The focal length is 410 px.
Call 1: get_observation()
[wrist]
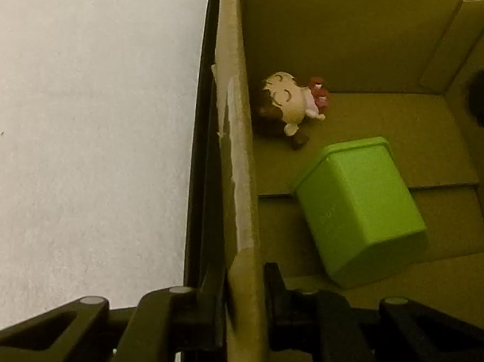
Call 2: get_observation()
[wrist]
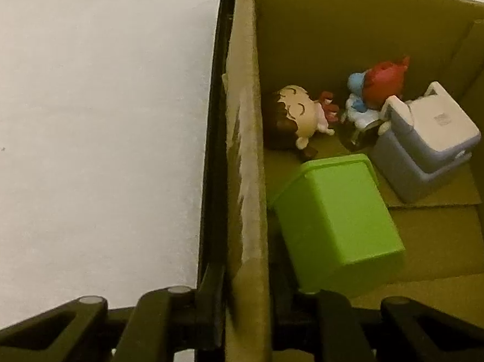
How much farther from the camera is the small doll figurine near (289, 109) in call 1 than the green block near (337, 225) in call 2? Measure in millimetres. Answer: 48
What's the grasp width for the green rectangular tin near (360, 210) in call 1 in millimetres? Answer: 47
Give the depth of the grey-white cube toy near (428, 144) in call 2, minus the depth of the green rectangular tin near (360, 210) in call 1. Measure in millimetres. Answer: 28
